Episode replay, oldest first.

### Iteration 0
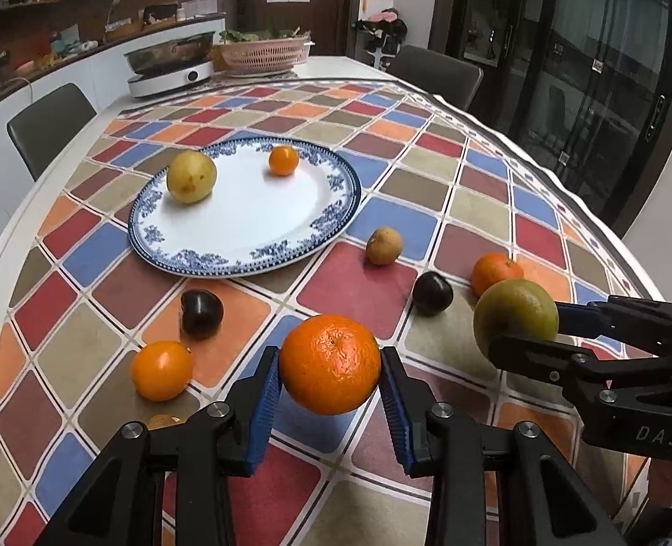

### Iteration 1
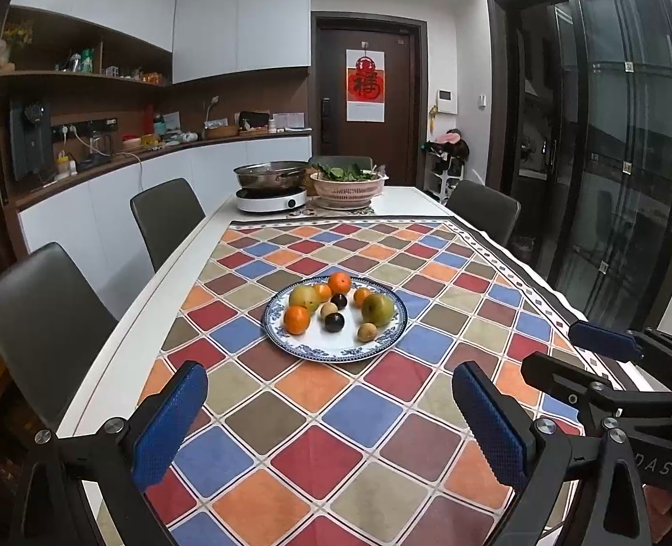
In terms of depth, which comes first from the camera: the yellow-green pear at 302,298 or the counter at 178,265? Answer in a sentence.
The yellow-green pear is closest.
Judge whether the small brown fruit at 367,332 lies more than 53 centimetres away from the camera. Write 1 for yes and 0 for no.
0
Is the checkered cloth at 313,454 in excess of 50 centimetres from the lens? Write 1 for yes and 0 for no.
0
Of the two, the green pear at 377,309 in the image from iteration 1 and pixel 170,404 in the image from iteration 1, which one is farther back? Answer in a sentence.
The green pear at 377,309 in the image from iteration 1 is further.
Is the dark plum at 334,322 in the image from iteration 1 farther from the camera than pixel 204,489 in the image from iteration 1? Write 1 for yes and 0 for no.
1
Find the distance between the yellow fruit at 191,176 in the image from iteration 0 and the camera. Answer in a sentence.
It's roughly 22.6 centimetres from the lens.
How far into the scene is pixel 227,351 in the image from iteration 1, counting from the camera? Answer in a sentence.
It's 38.7 centimetres away.
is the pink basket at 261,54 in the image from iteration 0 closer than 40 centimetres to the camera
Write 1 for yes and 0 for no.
0
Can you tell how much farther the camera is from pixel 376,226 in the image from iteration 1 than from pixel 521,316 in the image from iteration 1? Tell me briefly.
Roughly 37.8 centimetres.
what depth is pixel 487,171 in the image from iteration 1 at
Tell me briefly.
Roughly 187.5 centimetres from the viewpoint.
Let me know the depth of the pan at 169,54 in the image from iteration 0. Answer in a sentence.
It's about 49.2 centimetres away.
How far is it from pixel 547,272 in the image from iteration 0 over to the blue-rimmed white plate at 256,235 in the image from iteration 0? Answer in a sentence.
They're about 26.5 centimetres apart.
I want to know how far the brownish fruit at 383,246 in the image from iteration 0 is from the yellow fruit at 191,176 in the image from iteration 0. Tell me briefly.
roughly 17.1 centimetres
